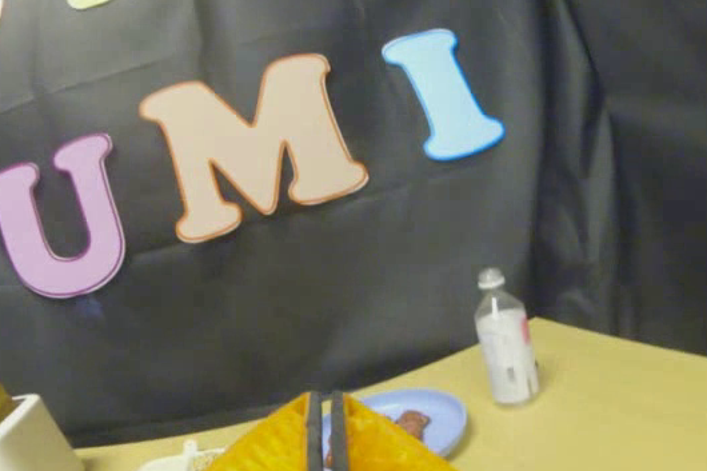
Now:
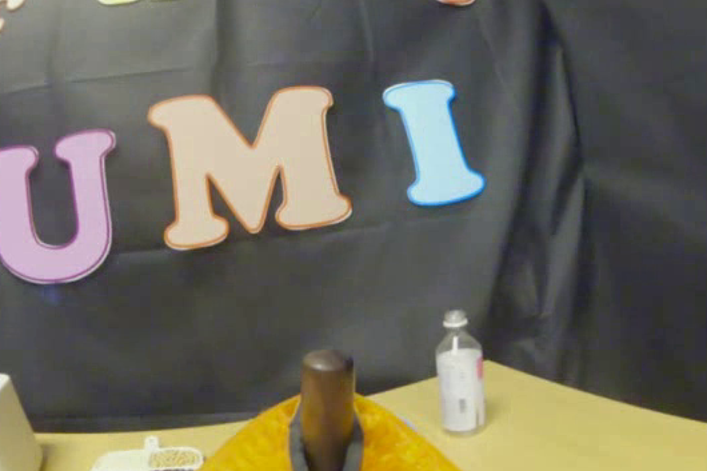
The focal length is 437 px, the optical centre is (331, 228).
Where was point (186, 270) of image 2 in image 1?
[204, 262]
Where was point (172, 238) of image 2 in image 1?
[185, 231]
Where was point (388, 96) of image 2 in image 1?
[388, 52]
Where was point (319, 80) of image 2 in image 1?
[312, 47]
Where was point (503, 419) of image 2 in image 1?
[559, 383]
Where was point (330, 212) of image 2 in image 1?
[345, 181]
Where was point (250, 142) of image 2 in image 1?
[249, 120]
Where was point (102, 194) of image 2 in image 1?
[107, 198]
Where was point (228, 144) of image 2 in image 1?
[227, 127]
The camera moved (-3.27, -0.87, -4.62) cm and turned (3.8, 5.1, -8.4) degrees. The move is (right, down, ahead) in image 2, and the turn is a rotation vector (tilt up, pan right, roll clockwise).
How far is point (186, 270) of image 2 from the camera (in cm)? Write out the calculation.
In image 1: (204, 262)
Lens distortion: too large to triangulate
Depth ≈ 79.2 cm
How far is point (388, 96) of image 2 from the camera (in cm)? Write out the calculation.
In image 1: (388, 52)
Lens distortion: too large to triangulate
Depth ≈ 93.3 cm
